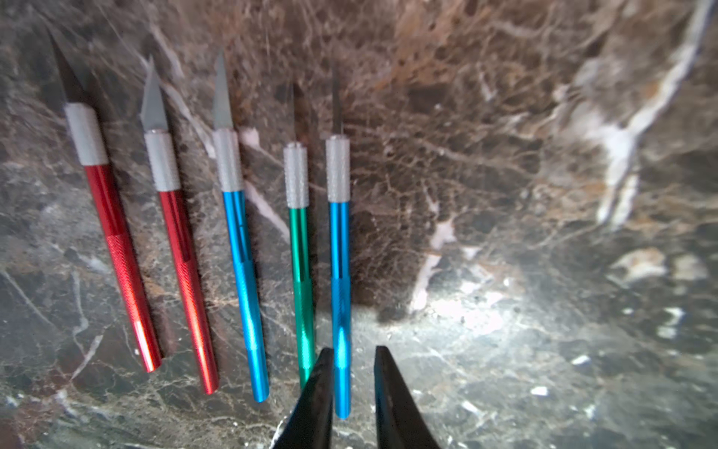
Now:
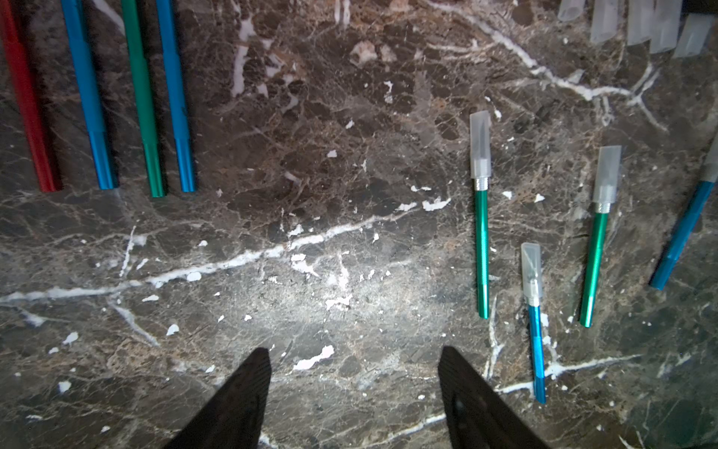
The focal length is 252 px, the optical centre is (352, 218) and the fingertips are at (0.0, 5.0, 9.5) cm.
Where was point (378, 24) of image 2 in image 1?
[686, 222]
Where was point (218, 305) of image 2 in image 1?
out of view
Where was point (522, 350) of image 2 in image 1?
out of view
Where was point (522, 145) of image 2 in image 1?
out of view
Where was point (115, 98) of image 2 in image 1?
[272, 305]
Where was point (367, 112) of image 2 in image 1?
[618, 347]
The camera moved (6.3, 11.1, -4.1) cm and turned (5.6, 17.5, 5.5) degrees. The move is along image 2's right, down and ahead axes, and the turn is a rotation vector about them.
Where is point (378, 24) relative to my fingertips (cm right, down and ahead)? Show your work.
Same point in image 1: (686, 222)
Lens distortion: small
With the camera's turn undone = (686, 222) rotated by (-5.6, -17.5, -5.5) degrees = (532, 222)
Disparity in y = 222 - 24 = 198 px
Pixels from centre = 222 - 218 = 4 px
Depth = (focal length × move down - pixels from centre × move ahead) / disparity = (252 × 11.1 - 4 × (-4.1)) / 198 = (2797.2 - (-16.4)) / 198 = 2813.6 / 198 = 14.2 cm
Right of the camera ≈ 1.5 cm
Down from the camera ≈ -10.2 cm
From the fingertips = (right, down, depth) - fingertips = (1.5, -10.2, 14.2) - (0.0, 5.0, 9.5) = (1.5, -15.2, 4.7) cm
Between the fingers? no
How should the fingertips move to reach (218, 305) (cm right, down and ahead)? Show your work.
Same point in image 1: out of view, so can't triangulate
Estimated depth ≈ 16.3 cm
Right of the camera ≈ -8.7 cm
Down from the camera ≈ 5.3 cm
From the fingertips = (right, down, depth) - fingertips = (-8.7, 5.3, 16.3) - (0.0, 5.0, 9.5) = (-8.7, 0.3, 6.8) cm
Between the fingers? no
